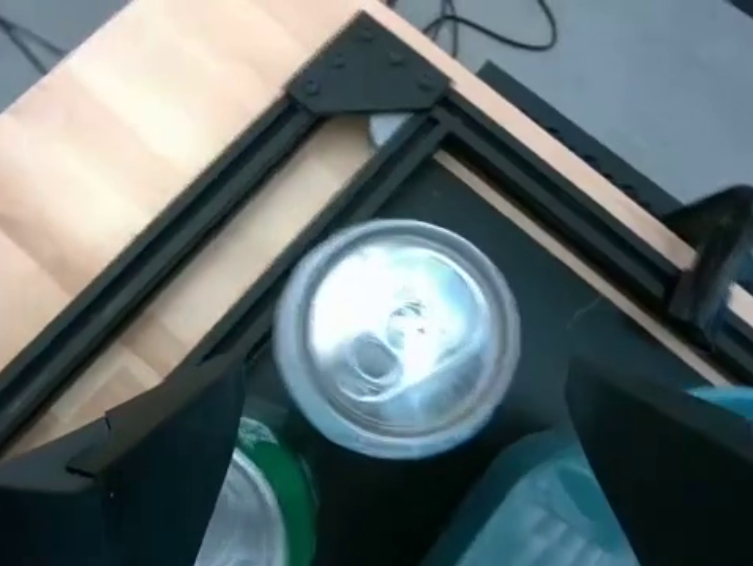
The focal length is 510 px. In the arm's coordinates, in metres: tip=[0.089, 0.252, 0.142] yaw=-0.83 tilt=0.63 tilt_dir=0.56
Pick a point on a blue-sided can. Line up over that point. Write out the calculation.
Blue-sided can: at (398, 335)
Spot straight below the gripper: (388, 385)
Gap right in the picture: about 0.003 m
Gap up in the picture: about 0.012 m
Picture right, in the arm's axes = (cos(yaw), sin(yaw)) = (cos(-0.83), sin(-0.83)) = (0.675, -0.738)
Picture up, in the arm's axes = (-sin(yaw), cos(yaw)) = (0.738, 0.675)
Move = gap right * picture right + gap up * picture up = 0.003 * (0.675, -0.738) + 0.012 * (0.738, 0.675) = (0.011, 0.006) m
Goal = tip + move = (0.089, 0.252) + (0.011, 0.006) = (0.100, 0.258) m
Distance to move = sqrt(0.011^2 + 0.006^2) = 0.013 m
Lined up already (within 0.02 m)? 0.013 < 0.02, so yes
